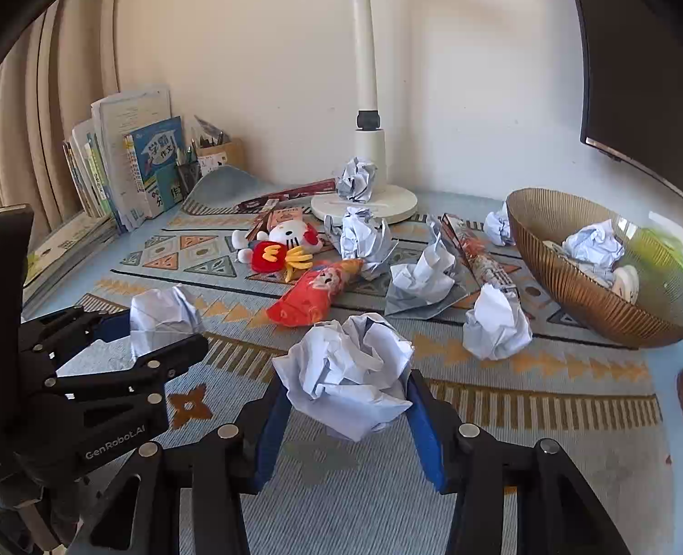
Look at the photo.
- From the viewpoint of this shot, is pixel (x=538, y=255) under 13 cm away?
1: Yes 2: No
- 2: No
- is the camera less than 31 cm away from pixel (x=245, y=330)
1: Yes 2: No
- 1: Yes
- Distance of pixel (x=347, y=515) from the lens?
1: 50 cm 2: 23 cm 3: 10 cm
- 3: 10 cm
- If I'm looking through this camera, how far away is pixel (x=357, y=515)?
1: 10 cm 2: 5 cm
- 1: 10 cm
- Is pixel (x=484, y=276) or is pixel (x=195, y=200) the farther one from the camera?
1: pixel (x=195, y=200) 2: pixel (x=484, y=276)
- 1: pixel (x=195, y=200)
- How far away from the viewer does pixel (x=138, y=185) sit?
1: 47 cm 2: 78 cm
- 1: 47 cm
